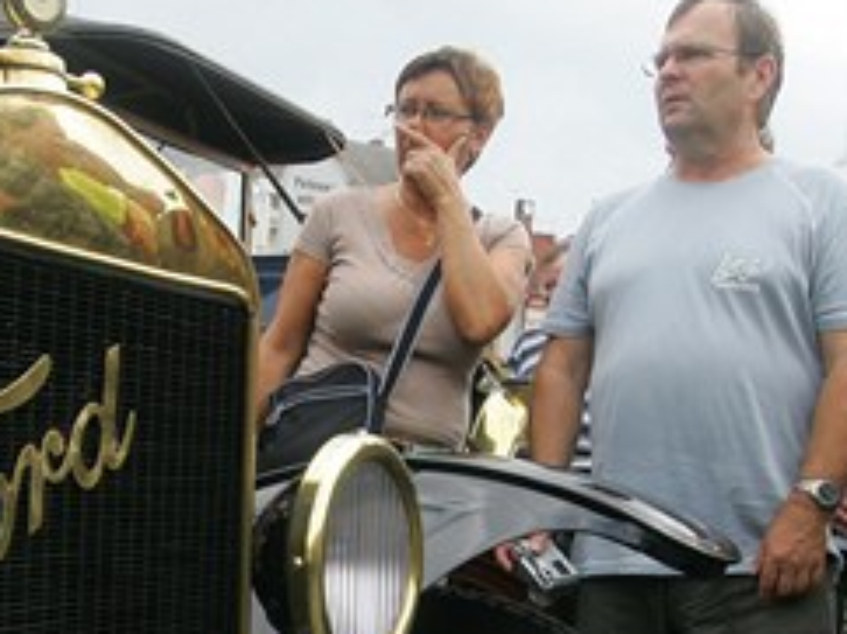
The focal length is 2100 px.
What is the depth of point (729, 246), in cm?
299.7
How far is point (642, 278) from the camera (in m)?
3.054
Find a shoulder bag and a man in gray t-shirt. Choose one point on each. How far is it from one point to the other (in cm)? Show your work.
Shoulder bag: pixel (334, 401), depth ≈ 295.3 cm
Man in gray t-shirt: pixel (733, 446), depth ≈ 300.0 cm
Offset across the image ≈ 57.5 cm
Depth offset = 300.0 − 295.3 = 4.7 cm
Distance = √(offset across the image² + depth offset²) = √(57.5² + 4.7²) = 57.7 cm
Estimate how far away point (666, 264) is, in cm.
303.3
